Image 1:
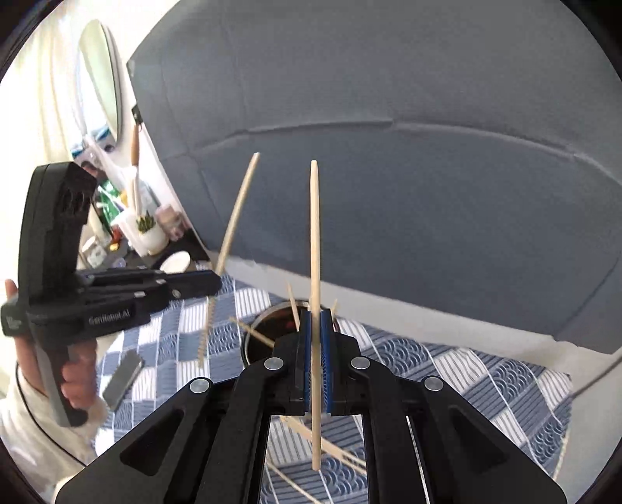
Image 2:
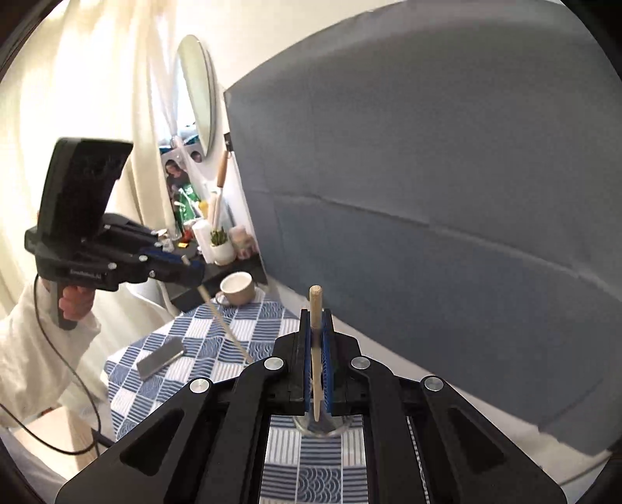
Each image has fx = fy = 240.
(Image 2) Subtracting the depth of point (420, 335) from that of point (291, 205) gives 144 mm.
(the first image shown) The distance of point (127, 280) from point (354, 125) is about 275 mm.
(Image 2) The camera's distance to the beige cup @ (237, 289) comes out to 670 mm.
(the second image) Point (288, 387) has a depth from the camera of 76 mm.
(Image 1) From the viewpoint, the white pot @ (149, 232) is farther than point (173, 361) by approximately 175 mm.
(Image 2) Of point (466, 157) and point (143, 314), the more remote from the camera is point (143, 314).
